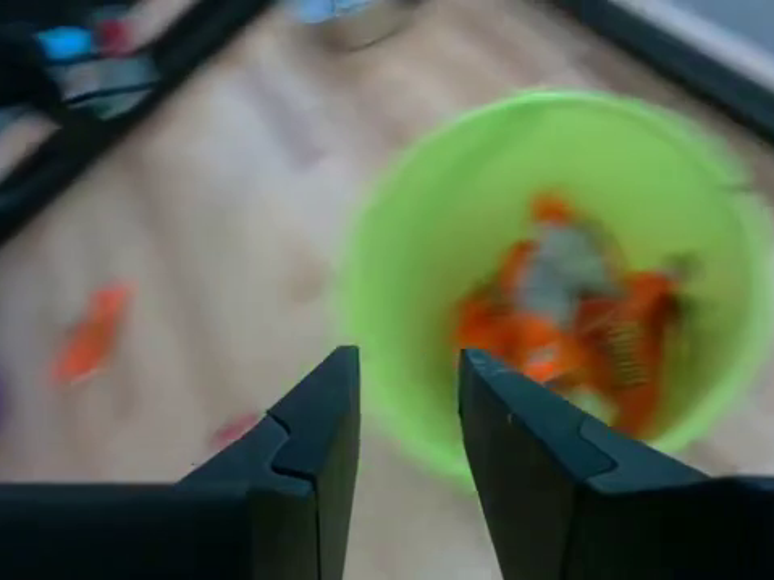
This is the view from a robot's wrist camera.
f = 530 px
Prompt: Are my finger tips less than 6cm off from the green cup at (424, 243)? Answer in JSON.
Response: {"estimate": false}

